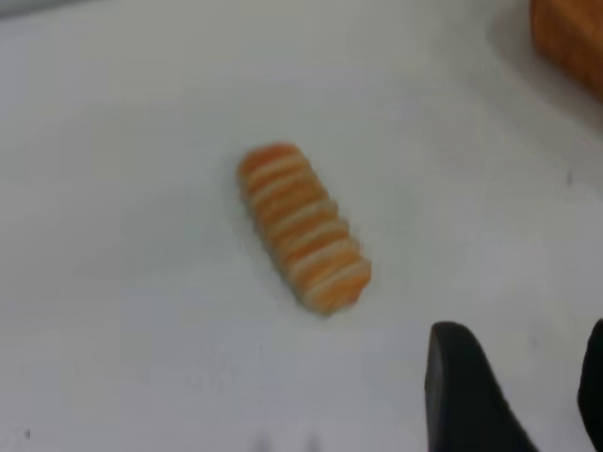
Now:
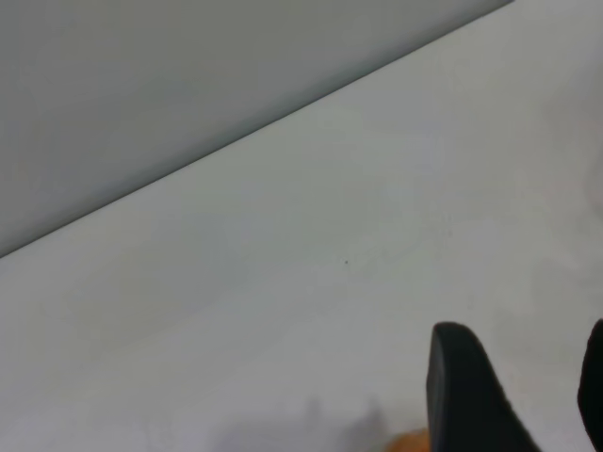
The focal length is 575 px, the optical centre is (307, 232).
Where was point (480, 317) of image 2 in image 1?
[342, 109]
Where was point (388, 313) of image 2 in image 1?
[281, 96]
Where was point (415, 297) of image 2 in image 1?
[302, 90]
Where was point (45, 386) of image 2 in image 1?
[32, 95]
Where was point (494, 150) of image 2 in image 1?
[379, 14]
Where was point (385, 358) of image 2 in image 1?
[273, 121]
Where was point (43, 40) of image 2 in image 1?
out of view
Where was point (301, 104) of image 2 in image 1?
out of view
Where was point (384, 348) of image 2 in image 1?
[273, 116]
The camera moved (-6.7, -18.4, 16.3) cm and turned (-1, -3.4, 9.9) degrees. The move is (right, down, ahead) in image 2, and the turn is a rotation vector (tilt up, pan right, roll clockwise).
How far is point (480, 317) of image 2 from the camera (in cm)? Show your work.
Same point in image 1: (342, 109)
Lens distortion: small
Without the rotation = (342, 109) rotated by (1, 3.4, -9.9) degrees = (354, 91)
Parallax in y = 91 − 317 = -226 px
Pixels from centre = 91 − 232 = -141 px
Depth = (focal length × move down − pixels from centre × move ahead) ÷ parallax = (575 × (-18.4) − (-141) × 16.3) ÷ (-226) = (-10580 − (-2298.3)) ÷ (-226) = -8281.7 ÷ (-226) = 36.6 cm
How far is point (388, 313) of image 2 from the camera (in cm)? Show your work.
Same point in image 1: (281, 96)
Lens distortion: small
Without the rotation = (281, 96) rotated by (1, 3.4, -9.9) degrees = (291, 89)
Parallax in y = 89 − 313 = -224 px
Pixels from centre = 89 − 232 = -143 px
Depth = (focal length × move down − pixels from centre × move ahead) ÷ parallax = (575 × (-18.4) − (-143) × 16.3) ÷ (-224) = (-10580 − (-2330.9)) ÷ (-224) = -8249.1 ÷ (-224) = 36.8 cm
